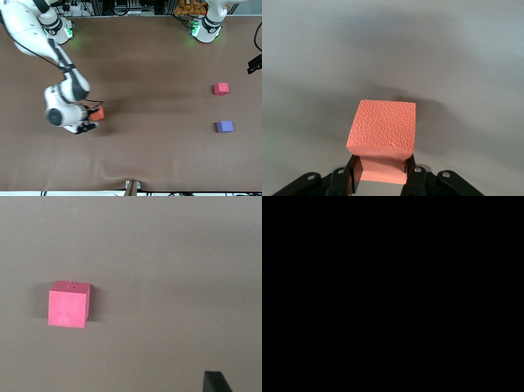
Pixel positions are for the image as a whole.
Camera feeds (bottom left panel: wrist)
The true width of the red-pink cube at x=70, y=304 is 6.5 centimeters.
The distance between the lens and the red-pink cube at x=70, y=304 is 57.0 centimeters.
